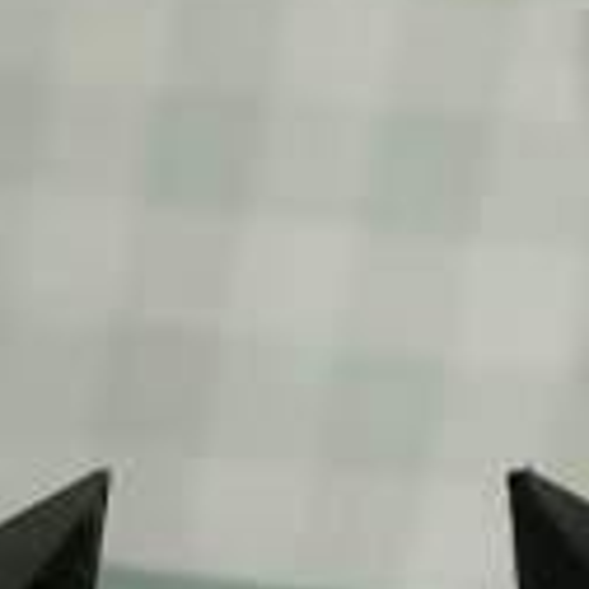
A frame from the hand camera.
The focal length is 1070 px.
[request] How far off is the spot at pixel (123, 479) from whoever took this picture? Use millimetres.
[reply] 380 millimetres
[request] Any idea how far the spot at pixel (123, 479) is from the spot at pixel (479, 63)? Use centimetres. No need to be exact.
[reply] 19 centimetres
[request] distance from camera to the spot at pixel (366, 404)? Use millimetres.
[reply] 376 millimetres
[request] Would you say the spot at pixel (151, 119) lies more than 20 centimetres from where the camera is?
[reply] Yes
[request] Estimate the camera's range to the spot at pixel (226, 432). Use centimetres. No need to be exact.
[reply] 38 centimetres
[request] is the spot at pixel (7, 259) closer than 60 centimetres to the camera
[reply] Yes
